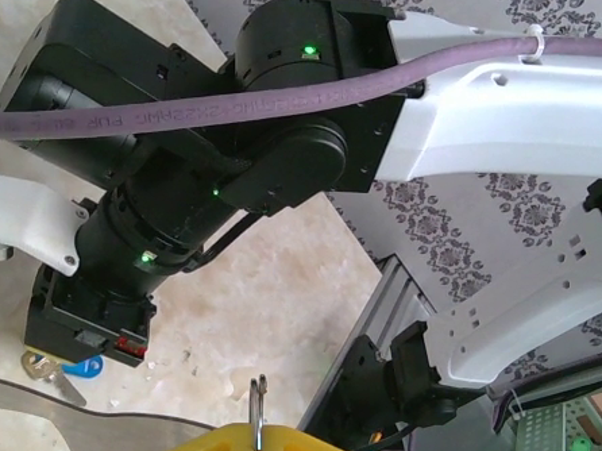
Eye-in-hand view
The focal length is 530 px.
From where the camera sits, does the point at <93, 419> lie nearer than the point at <116, 151>? Answer in JSON.
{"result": false}
Work out whether the point at <413, 307> or the point at <253, 45> is the more distant one. Answer in JSON.
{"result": "point at <413, 307>"}
Roughly how far is the point at <116, 151> from the point at <93, 419> in the actual scene? Use centimetres. Answer in JSON.
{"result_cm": 22.7}
Depth estimate for the point at <110, 373>, please. Use centimetres. Answer in JSON.
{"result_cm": 38.8}
